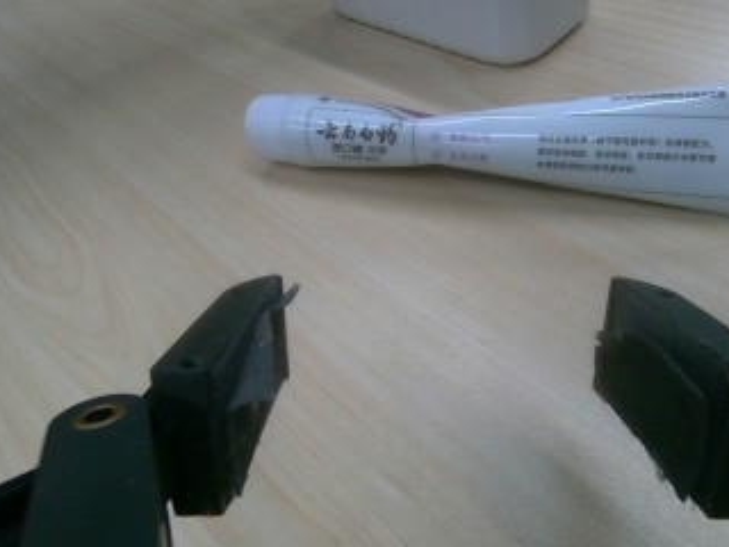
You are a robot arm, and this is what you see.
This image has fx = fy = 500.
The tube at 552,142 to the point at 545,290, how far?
approximately 49 millimeters

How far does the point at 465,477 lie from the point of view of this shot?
approximately 128 millimeters

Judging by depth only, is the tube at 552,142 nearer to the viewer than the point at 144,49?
yes

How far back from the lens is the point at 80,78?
approximately 316 millimeters

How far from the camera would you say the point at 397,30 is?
approximately 261 millimeters

